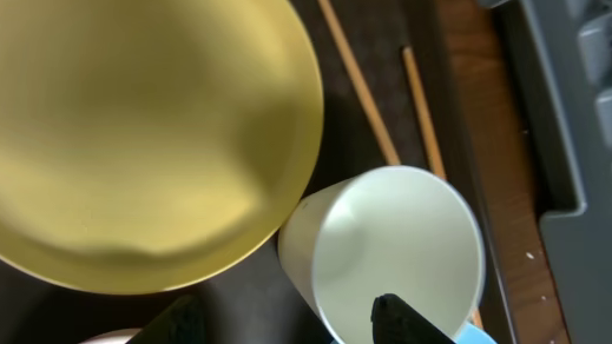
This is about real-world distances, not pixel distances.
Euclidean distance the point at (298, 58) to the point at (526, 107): 17 cm
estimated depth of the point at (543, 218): 28 cm
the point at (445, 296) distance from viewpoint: 16 cm
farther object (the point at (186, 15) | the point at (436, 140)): the point at (436, 140)
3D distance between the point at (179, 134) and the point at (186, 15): 7 cm
